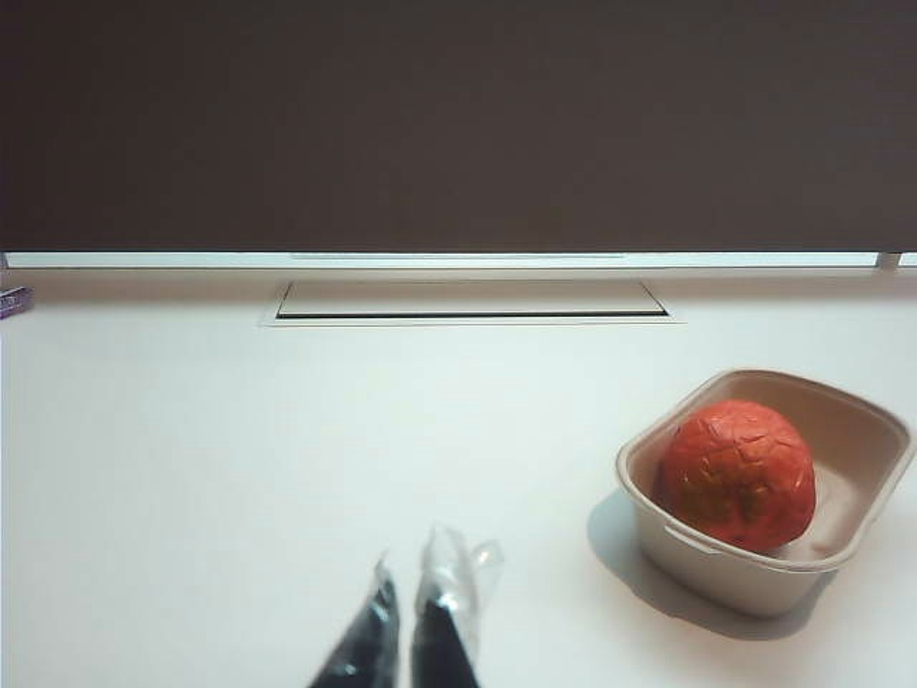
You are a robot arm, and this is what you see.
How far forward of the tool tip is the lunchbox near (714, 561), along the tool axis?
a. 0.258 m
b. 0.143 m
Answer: b. 0.143 m
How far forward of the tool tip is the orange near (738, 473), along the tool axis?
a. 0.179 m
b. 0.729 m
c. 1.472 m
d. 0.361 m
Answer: a. 0.179 m
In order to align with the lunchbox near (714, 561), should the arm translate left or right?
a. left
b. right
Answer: b. right
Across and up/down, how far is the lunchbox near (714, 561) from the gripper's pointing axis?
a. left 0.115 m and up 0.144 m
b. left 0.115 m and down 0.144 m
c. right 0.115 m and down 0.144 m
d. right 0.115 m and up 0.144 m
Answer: c. right 0.115 m and down 0.144 m
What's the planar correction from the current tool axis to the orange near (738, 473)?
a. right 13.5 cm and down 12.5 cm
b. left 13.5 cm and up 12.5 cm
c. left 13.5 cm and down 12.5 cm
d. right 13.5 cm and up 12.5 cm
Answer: a. right 13.5 cm and down 12.5 cm
